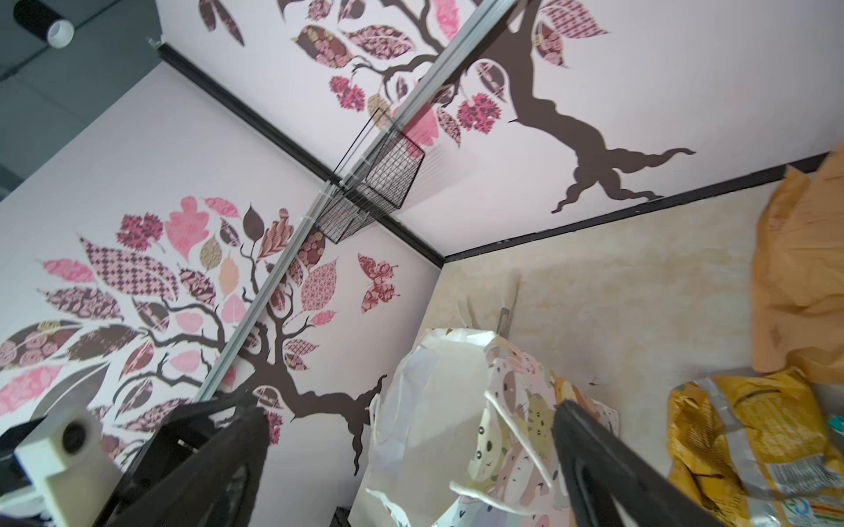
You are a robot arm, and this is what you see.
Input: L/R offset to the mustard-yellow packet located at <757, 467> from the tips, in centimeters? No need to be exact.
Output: I'd say 32 centimeters right.
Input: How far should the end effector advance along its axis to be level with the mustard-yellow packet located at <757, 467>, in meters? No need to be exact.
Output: Roughly 0.09 meters ahead of the tips.
